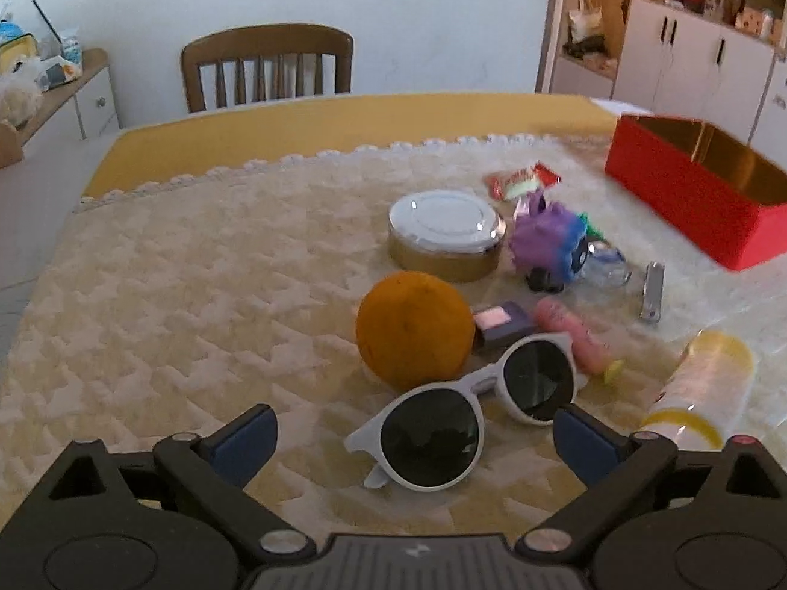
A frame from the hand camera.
The estimated width of the purple toy seen at (549, 246) is 4.6 centimeters.
The depth of the pink tube seen at (593, 357) is 21.9 centimeters.
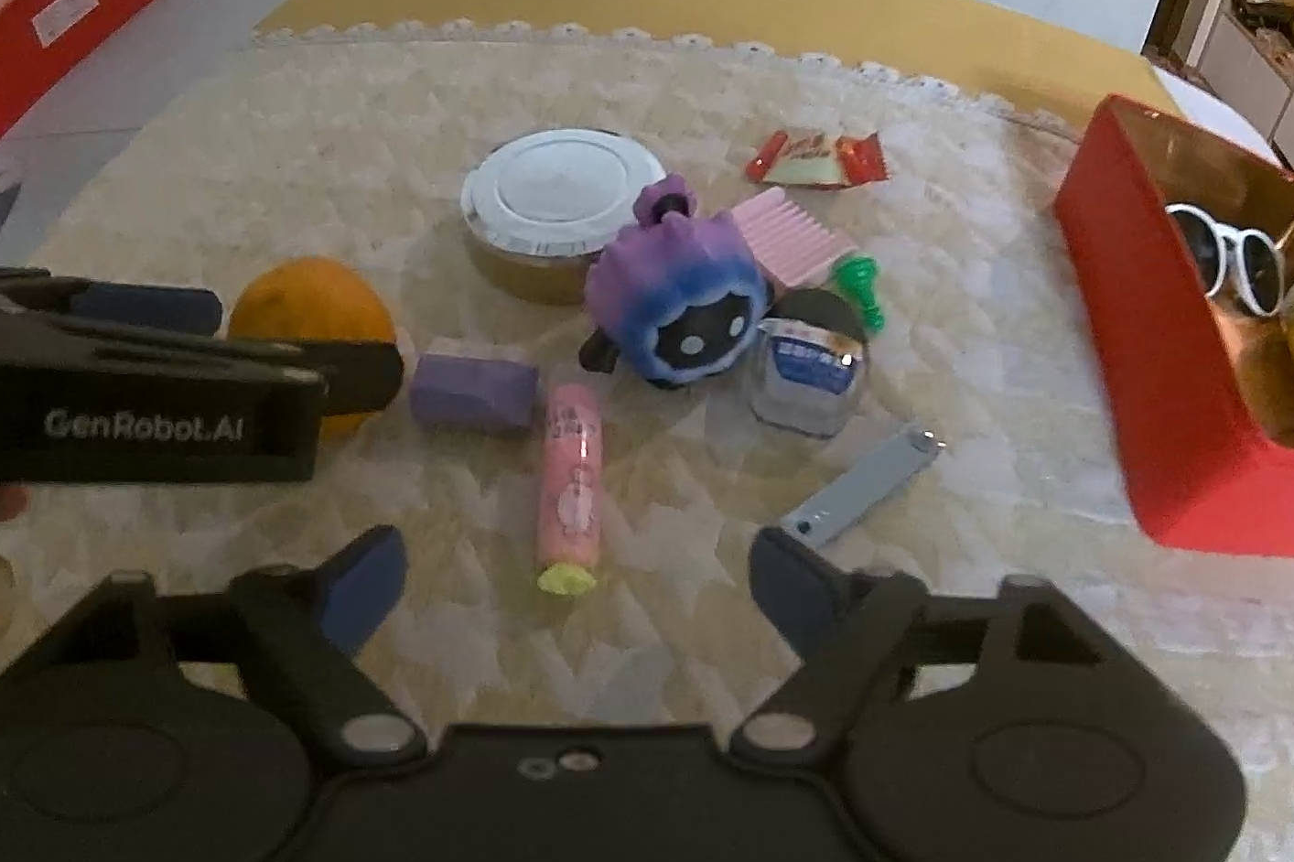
The estimated width of the pink tube seen at (573, 416) is 1.5 centimeters.
The depth of the purple plush toy seen at (674, 293) is 18.0 centimeters.
